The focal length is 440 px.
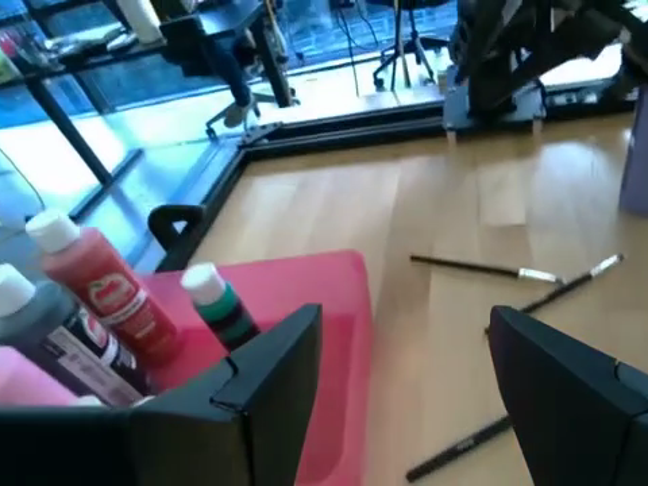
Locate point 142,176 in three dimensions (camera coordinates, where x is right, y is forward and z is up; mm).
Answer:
(-1120, 2832, 415)

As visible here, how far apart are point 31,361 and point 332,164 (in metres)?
0.415

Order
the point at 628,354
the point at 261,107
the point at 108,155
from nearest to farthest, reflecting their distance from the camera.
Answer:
the point at 628,354 < the point at 261,107 < the point at 108,155

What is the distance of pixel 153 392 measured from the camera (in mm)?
385

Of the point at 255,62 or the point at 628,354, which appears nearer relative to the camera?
the point at 628,354

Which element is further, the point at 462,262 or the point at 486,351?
the point at 462,262

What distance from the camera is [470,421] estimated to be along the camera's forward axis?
0.967ft

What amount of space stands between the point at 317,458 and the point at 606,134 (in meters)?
0.471

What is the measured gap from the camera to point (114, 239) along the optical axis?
2335mm

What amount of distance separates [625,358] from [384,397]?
17.8 centimetres

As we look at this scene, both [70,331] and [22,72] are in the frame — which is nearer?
[70,331]

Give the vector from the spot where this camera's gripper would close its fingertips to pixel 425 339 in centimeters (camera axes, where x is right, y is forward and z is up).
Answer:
(6.5, 24.8, -6.0)

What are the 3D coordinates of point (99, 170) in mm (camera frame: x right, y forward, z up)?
(-1389, 2851, 449)

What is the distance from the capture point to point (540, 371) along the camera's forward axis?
0.076 m

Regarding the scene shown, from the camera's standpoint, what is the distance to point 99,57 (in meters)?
1.930

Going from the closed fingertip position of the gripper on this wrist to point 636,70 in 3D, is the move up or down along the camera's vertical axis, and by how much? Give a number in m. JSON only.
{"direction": "up", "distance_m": 0.135}

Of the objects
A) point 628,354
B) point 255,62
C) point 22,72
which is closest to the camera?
point 628,354

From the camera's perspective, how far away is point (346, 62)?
305.8cm

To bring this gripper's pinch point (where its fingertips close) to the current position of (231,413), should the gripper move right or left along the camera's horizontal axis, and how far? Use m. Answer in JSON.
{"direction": "left", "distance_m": 0.032}

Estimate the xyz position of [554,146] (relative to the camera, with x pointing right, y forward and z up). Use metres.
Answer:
(0.274, 0.494, 0.115)

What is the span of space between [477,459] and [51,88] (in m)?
4.480

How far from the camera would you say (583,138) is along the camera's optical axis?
1.604ft

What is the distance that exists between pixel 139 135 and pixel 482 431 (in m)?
3.533

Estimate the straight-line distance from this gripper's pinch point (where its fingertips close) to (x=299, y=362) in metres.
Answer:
0.035

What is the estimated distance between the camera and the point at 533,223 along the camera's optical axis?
0.414 meters

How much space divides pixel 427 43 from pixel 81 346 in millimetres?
2892

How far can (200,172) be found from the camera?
2.635 meters
